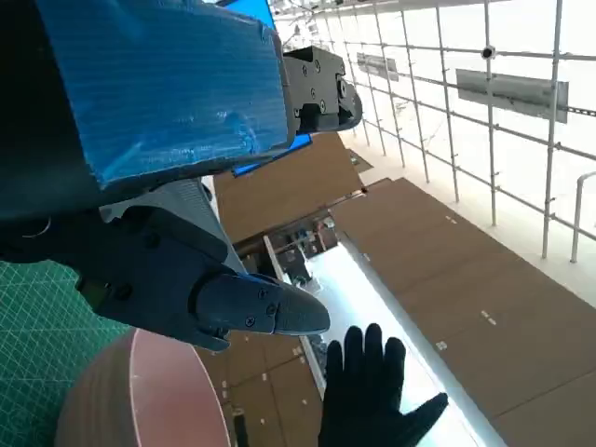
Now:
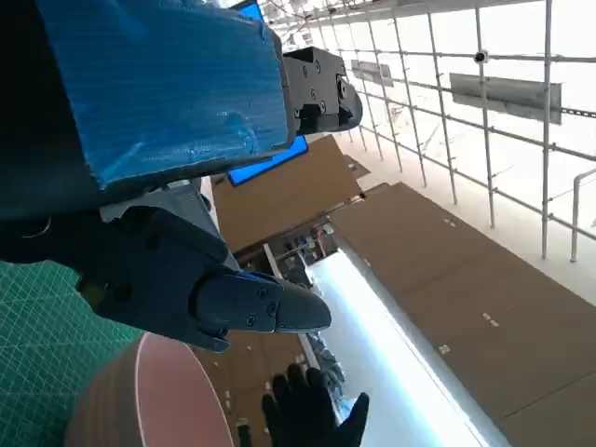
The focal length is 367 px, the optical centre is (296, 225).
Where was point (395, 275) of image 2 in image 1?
[394, 270]
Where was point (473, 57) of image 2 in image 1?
[480, 52]
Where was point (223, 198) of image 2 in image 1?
[224, 188]
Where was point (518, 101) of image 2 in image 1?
[524, 99]
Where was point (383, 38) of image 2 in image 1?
[389, 31]
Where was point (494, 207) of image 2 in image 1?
[496, 205]
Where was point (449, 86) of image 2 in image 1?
[455, 81]
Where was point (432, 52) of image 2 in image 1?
[439, 47]
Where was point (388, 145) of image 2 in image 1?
[392, 140]
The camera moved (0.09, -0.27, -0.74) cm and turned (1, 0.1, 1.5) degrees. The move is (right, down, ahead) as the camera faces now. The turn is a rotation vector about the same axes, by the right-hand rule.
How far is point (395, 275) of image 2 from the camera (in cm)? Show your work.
Same point in image 1: (394, 270)
Lens distortion: small
With the camera's turn undone = (394, 270) rotated by (-1, -0.1, -1.5) degrees = (395, 274)
Disparity in y = 274 - 275 = -1 px, too small to triangulate
Depth ≈ 275.3 cm
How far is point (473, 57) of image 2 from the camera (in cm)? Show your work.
Same point in image 1: (480, 52)
Lens distortion: small
With the camera's turn undone = (480, 52) rotated by (-1, -0.1, -1.5) degrees = (473, 55)
Disparity in y = 55 - 57 = -2 px, too small to triangulate
Depth ≈ 287.2 cm
